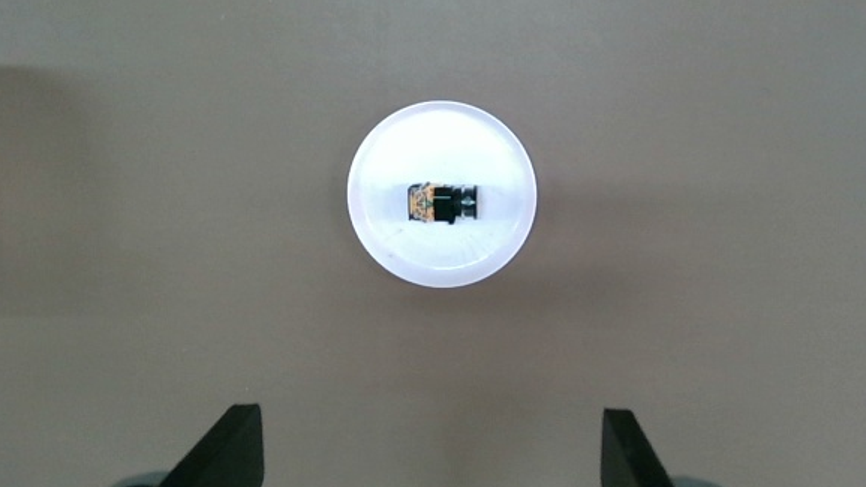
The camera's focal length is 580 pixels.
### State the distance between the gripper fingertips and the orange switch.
402 mm

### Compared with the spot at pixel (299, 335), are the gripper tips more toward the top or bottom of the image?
Bottom

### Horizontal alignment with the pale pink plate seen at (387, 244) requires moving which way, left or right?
Left

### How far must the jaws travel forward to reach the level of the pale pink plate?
430 mm

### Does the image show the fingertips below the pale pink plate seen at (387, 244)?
Yes

